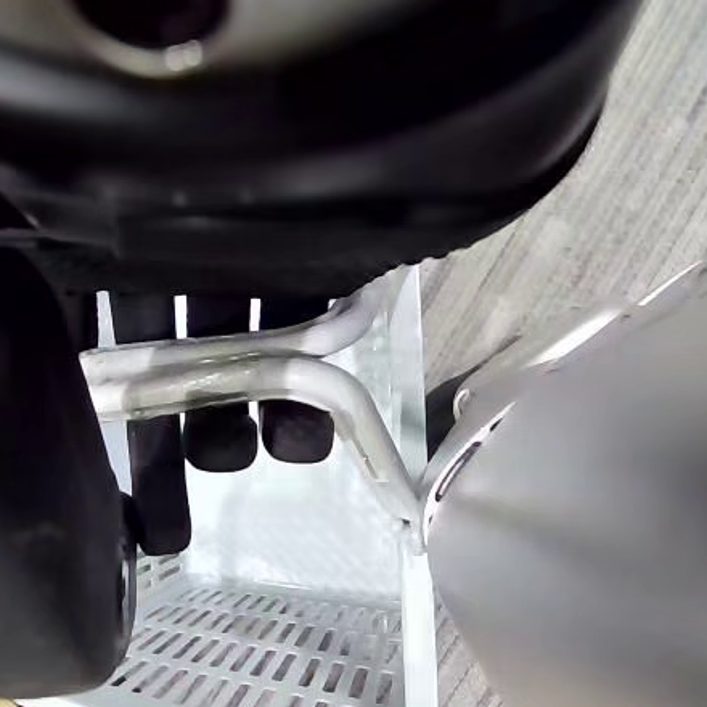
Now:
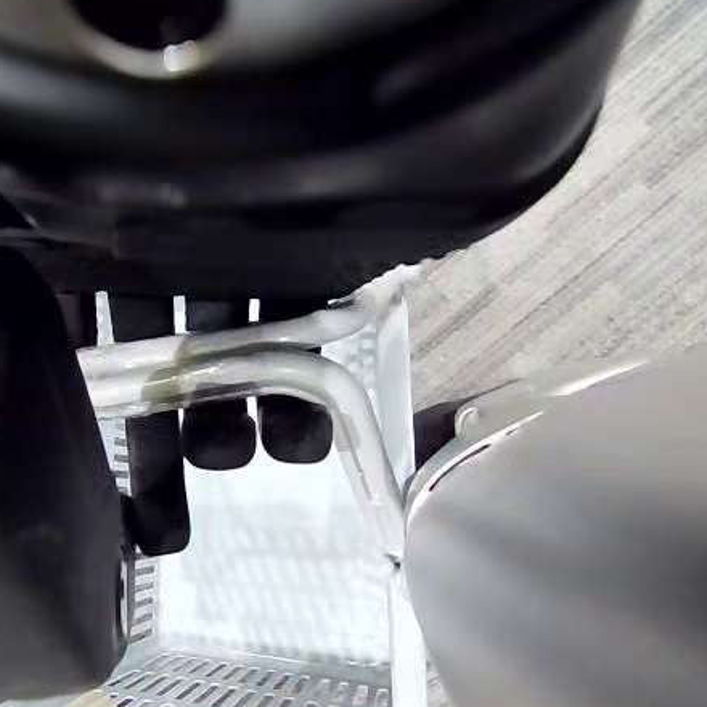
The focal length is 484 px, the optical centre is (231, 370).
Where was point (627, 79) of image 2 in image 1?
hidden
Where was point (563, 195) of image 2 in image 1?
hidden
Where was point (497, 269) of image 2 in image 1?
hidden
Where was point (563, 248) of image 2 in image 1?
hidden
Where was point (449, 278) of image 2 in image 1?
hidden
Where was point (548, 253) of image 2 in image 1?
hidden
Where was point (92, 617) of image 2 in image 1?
on the gripper
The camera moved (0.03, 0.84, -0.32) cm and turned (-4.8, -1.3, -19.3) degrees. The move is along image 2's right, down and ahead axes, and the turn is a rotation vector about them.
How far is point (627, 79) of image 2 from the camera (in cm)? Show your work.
Match in image 1: hidden, so can't triangulate
Depth ≈ 56.2 cm
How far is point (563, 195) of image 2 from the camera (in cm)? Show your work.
Match in image 1: hidden, so can't triangulate
Depth ≈ 58.0 cm
